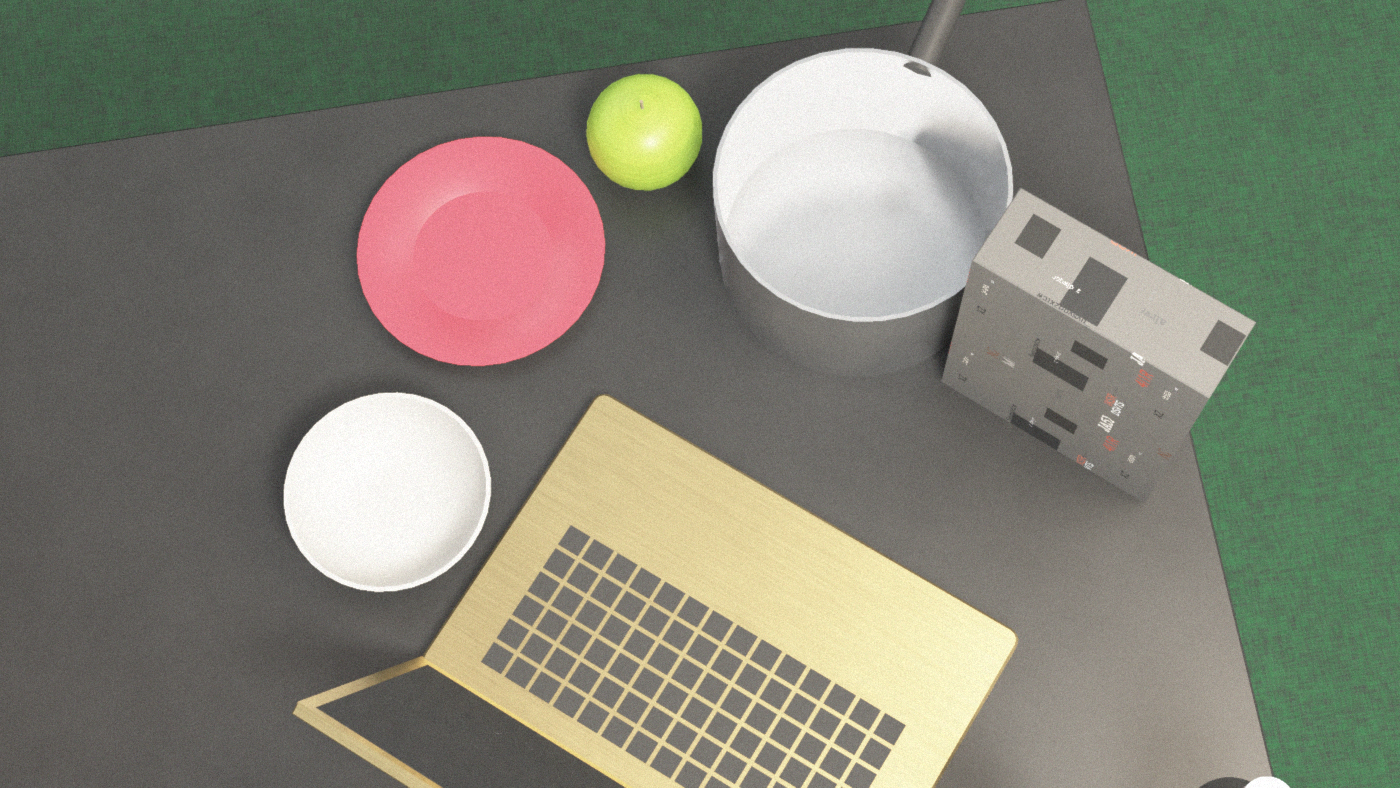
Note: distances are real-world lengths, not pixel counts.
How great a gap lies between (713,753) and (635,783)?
0.055 metres

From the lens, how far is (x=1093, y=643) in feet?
4.790

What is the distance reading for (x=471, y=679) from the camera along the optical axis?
144.8 centimetres

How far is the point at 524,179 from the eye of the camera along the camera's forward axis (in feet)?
5.151

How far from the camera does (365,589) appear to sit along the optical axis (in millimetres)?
1435

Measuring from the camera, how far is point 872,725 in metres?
1.433

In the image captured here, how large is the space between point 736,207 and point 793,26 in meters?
0.981

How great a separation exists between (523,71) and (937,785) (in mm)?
1280

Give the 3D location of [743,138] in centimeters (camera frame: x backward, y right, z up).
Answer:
(-151.0, 3.0, 17.7)

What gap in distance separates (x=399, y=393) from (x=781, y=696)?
33.0 cm

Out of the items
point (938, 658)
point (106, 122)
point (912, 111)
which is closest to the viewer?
point (938, 658)

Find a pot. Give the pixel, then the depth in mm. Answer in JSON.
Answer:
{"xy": [858, 203], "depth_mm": 1565}

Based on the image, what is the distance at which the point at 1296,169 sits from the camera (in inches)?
95.61

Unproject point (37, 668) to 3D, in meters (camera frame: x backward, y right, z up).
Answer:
(-1.469, -0.447, -0.185)

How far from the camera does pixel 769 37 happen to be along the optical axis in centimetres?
249.6

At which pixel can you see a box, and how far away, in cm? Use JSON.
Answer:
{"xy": [1088, 344], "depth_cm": 132.0}

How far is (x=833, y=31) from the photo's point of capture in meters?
2.497

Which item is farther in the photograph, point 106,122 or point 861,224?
point 106,122

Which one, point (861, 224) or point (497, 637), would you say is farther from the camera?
point (861, 224)
